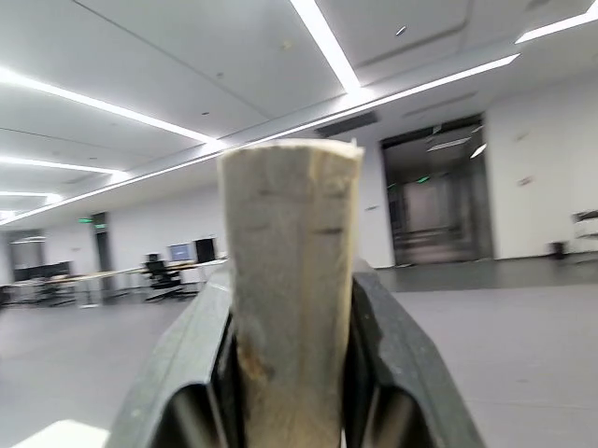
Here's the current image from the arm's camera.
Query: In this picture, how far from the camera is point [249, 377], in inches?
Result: 2.5 inches
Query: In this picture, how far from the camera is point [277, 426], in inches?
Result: 2.6 inches
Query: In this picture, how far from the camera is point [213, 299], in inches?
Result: 2.7 inches
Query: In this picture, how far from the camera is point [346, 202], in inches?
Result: 2.3 inches
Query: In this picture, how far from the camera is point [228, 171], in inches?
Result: 2.3 inches
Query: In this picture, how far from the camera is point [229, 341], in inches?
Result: 2.4 inches
